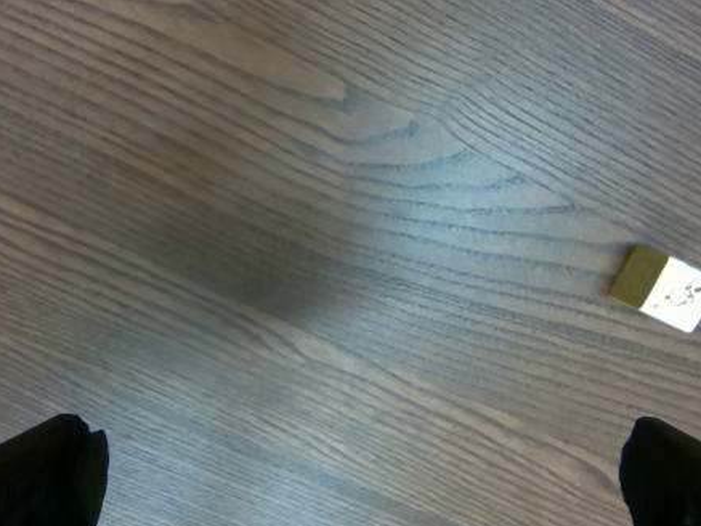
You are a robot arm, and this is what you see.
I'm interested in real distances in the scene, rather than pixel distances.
- How far is the spot at pixel 268,162 to the spot at pixel 661,292?
- About 20.3 centimetres
- Distance of the spot at pixel 501,311 from the lens?
- About 28.2 centimetres
- From the camera's point of view, is the spot at pixel 642,395 or the spot at pixel 475,23 farther away?
- The spot at pixel 642,395
- dist the spot at pixel 475,23 to the spot at pixel 178,313?
- About 20.9 centimetres
- Distance between the spot at pixel 642,395 and the spot at pixel 501,311 please
- About 10.0 centimetres
- Give me the range from the camera to the spot at pixel 661,292.
- About 25.4 centimetres
